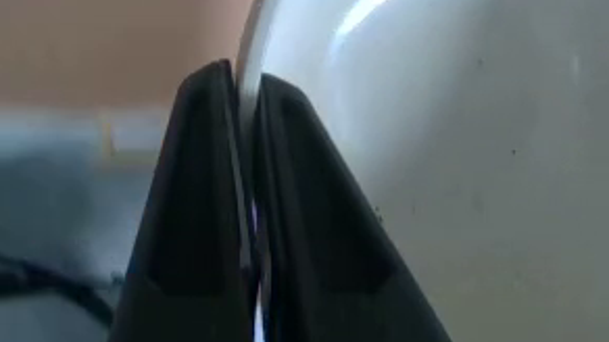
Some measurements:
I want to know how far pixel (59, 272) is from the camera. [centimetres] Reply in plain English.
Answer:
Pixel (59, 272) appears at a camera distance of 94.7 centimetres.
does pixel (23, 253) exceed 130 centimetres in distance from the camera
Answer:
No
I'd like to know which is nearer the camera: pixel (40, 290) or pixel (113, 261). Reply in plain English.
Answer:
Between pixel (40, 290) and pixel (113, 261), the lens is nearest to pixel (40, 290).
how far is it pixel (59, 272) to pixel (113, 261)
[centimetres] Reply in plain English.
Answer:
Measured in 3D, the distance from pixel (59, 272) to pixel (113, 261) is 8.5 centimetres.
how far away is pixel (40, 290) from pixel (23, 253)
[centimetres] Reply in plain English.
Answer:
From pixel (23, 253) to pixel (40, 290) it is 7.9 centimetres.
What's the z-distance of pixel (74, 211) from the camera (centimetres)? Reply in plain English.
Answer:
The distance from the camera to pixel (74, 211) is 95.6 centimetres.
